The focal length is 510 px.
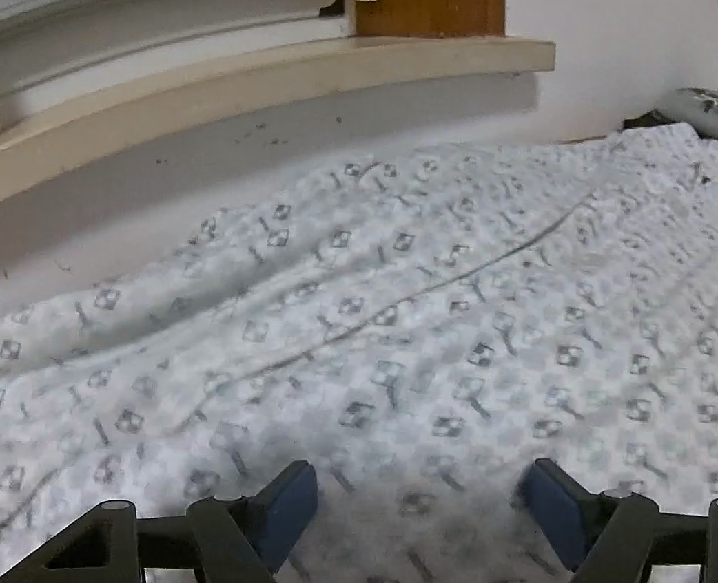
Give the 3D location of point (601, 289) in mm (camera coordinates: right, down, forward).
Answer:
(118, -3, 233)

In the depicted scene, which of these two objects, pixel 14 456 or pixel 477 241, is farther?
pixel 477 241

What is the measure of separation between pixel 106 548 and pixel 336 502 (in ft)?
0.27

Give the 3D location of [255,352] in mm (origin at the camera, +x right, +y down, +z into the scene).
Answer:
(-43, 24, 209)

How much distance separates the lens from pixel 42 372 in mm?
208

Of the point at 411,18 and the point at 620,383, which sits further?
the point at 411,18

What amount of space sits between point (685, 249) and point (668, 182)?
0.12 m

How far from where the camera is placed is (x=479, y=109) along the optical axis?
0.42m

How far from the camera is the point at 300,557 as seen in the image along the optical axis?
13.1cm

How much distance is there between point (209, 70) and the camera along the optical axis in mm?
285

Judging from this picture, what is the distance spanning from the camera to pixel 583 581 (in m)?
0.06

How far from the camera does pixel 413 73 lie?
0.33m

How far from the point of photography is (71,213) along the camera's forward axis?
0.28m

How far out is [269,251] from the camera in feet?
0.84

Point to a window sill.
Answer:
[204, 92]

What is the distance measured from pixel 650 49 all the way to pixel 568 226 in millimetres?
429

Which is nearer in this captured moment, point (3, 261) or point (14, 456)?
point (14, 456)

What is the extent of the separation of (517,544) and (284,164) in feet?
0.94
